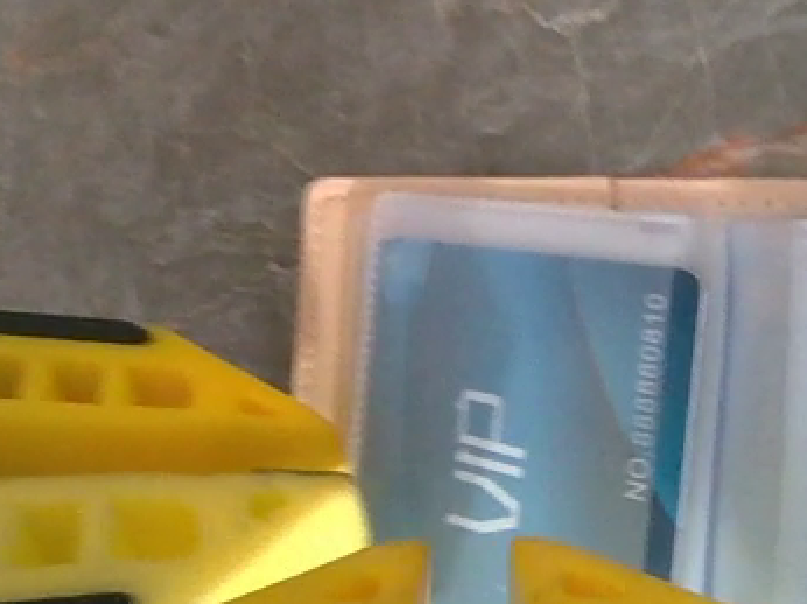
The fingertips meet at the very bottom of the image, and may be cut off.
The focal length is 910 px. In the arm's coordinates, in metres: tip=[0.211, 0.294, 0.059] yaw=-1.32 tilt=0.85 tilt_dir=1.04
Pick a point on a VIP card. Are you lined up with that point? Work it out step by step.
VIP card: at (521, 388)
Spot straight below the gripper: (633, 528)
Offset right in the image ≈ -0.016 m
Offset up in the image ≈ 0.018 m
Image right, in the arm's axes = (cos(yaw), sin(yaw)) = (cos(-1.32), sin(-1.32)) = (0.248, -0.969)
Image up, in the arm's axes = (-sin(yaw), cos(yaw)) = (0.969, 0.248)
Move = offset right × image right + offset up × image up = -0.016 × (0.248, -0.969) + 0.018 × (0.969, 0.248) = (0.013, 0.020) m
Target = tip + move = (0.211, 0.294) + (0.013, 0.020) = (0.224, 0.314) m
Length of the move = √(0.013² + 0.020²) = 0.024 m
Lined up (within 0.02 m)? 0.024 ≥ 0.02, so no
